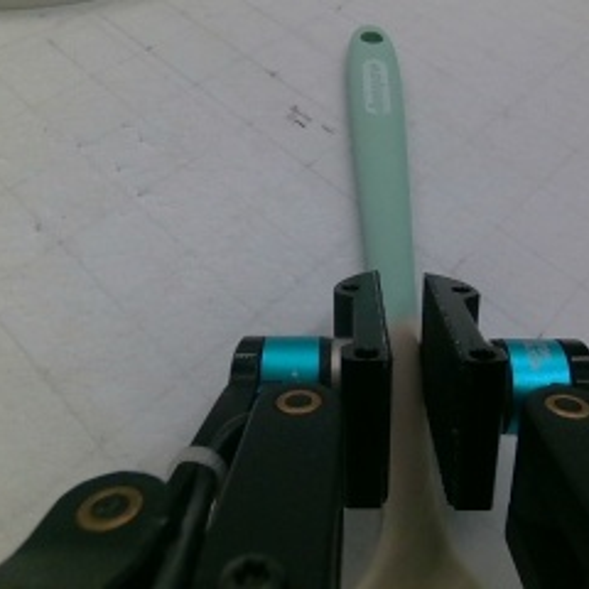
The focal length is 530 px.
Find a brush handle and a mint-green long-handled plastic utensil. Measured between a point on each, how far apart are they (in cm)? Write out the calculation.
Brush handle: pixel (374, 77), depth ≈ 15.3 cm
Mint-green long-handled plastic utensil: pixel (413, 563), depth ≈ 8.4 cm
Difference in the image plane ≈ 10.5 cm
Depth difference = 15.3 - 8.4 = 6.9 cm
Total distance = √(difference in the image plane² + depth difference²) = √(10.5² + 6.9²) = 12.6 cm
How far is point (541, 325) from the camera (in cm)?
12.0
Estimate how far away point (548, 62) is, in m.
0.172
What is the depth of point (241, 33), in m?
0.171
